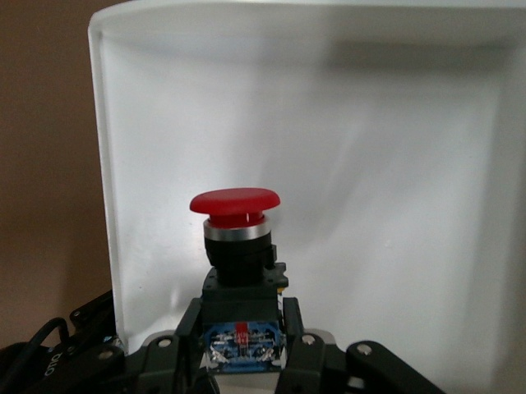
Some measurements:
Does the button at (237, 270) sit beyond the 6 centimetres mark from the camera? Return a boolean.
True
Report the point-to-point distance between the button at (237, 270) and the spot at (295, 363). In cm, please.
5.1 centimetres
Okay, the spot at (471, 372) versus the spot at (334, 196): which one's closer to the camera?
The spot at (334, 196)
When you look at this picture and think about how far things are from the camera, which would you say is nearer, the spot at (371, 140) or the spot at (502, 290)?
The spot at (371, 140)
Does the spot at (140, 81) lie farther from the camera than the spot at (295, 363)? Return a boolean.
True
How far off is the spot at (96, 368) from whoever took this picture? In cm, please.
10.1 centimetres
Estimate the real-world distance between the spot at (502, 290) and the spot at (471, 372). In cm, please.
7.4 centimetres
